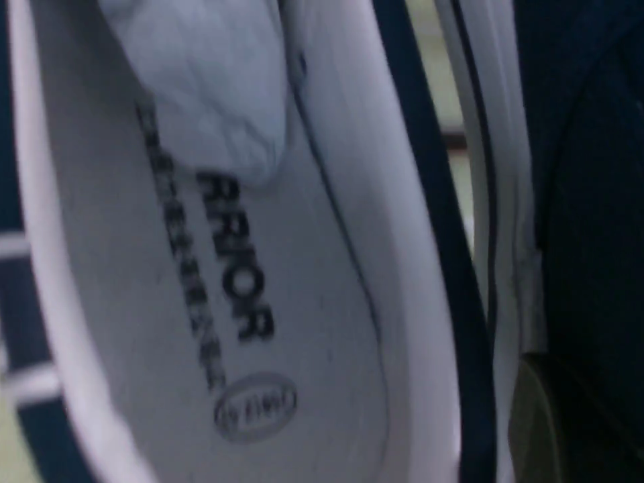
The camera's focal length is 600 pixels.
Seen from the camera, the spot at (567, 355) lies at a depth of 10.9 cm.
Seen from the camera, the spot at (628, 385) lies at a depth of 9.4 cm.
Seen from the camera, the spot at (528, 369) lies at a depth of 10.8 cm.
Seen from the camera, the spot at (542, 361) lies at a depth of 10.8 cm.
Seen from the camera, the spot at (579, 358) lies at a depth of 10.6 cm.
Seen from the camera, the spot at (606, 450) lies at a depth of 8.6 cm.
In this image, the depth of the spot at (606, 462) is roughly 8.3 cm.
